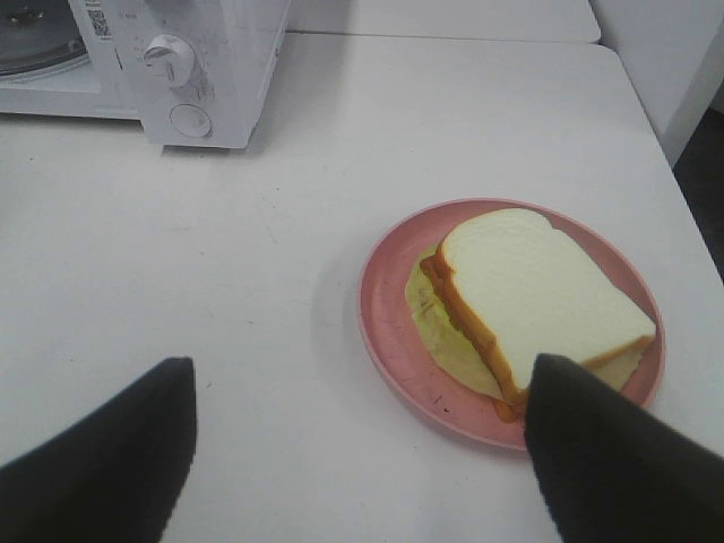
The tabletop at pixel 225,259 and the point at 430,363: which of them is farther from the lens?
the tabletop at pixel 225,259
What's the camera depth reading for the point at 656,234 (centimeters)?
48.5 cm
Of the point at 591,218 and the sandwich at pixel 532,301, which sits deeper in the scene?
the point at 591,218
I need to know which is nearer the camera, the point at 430,266 or the point at 174,479.
the point at 174,479
